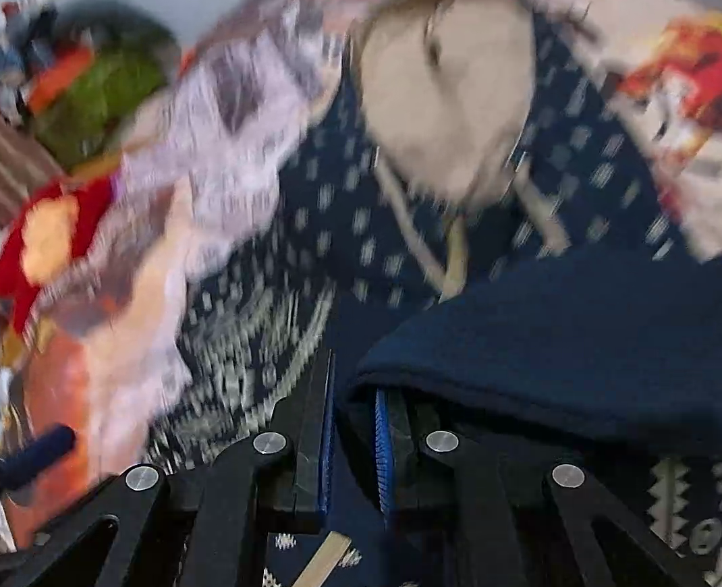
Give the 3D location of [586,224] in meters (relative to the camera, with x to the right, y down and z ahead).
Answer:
(0.122, -0.035, 0.198)

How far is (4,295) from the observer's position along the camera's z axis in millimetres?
499

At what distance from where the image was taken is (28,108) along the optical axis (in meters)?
1.061

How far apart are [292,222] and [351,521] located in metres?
0.190

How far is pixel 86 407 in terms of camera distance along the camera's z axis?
324mm

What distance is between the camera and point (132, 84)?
1293 mm

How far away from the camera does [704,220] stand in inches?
7.08

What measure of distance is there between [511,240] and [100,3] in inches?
64.36

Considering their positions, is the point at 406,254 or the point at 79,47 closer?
the point at 406,254

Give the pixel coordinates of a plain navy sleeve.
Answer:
[616,337]

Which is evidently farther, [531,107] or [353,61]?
[353,61]

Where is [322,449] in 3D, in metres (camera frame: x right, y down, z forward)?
(-0.008, 0.032, 0.081)

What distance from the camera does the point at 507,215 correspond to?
0.206 m

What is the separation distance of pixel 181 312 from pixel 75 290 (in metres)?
0.159

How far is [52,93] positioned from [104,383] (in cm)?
129.8

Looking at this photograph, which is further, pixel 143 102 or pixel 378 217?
pixel 143 102

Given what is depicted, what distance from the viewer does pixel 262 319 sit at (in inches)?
12.08

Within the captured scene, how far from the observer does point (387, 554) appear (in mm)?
176
